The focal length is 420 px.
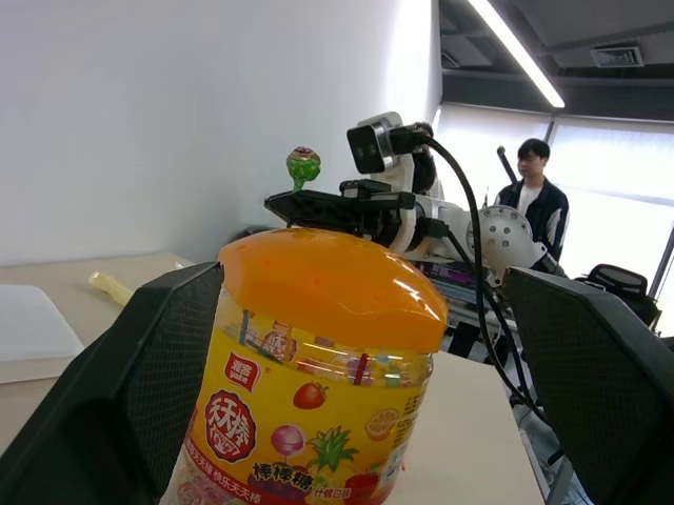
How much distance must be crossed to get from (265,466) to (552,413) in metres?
0.144

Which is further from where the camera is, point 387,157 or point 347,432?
point 387,157

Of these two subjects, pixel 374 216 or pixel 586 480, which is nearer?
pixel 586 480

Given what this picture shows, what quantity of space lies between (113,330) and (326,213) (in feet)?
0.783

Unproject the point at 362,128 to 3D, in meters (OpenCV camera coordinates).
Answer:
(0.019, -0.089, 0.296)

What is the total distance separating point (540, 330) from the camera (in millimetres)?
85

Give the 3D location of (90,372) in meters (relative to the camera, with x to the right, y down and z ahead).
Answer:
(-0.034, 0.016, 0.057)

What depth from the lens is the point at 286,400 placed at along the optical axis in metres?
0.182

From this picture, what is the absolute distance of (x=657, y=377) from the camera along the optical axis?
0.192 ft

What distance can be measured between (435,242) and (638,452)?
298 millimetres

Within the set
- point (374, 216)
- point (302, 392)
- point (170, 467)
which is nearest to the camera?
point (170, 467)

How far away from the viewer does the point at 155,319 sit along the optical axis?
0.214 ft

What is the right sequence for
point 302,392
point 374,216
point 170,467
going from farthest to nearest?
1. point 374,216
2. point 302,392
3. point 170,467

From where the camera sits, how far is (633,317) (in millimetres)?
68

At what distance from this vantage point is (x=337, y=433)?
0.187 m

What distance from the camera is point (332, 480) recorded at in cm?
18.9

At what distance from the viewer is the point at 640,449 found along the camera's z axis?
0.060 metres

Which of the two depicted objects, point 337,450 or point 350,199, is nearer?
point 337,450

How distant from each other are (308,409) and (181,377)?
0.391 ft

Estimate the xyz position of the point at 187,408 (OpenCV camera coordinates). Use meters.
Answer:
(-0.028, 0.029, 0.078)

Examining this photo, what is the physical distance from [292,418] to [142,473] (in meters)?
0.127

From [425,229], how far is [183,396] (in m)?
0.280

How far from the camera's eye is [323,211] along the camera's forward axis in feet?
0.972
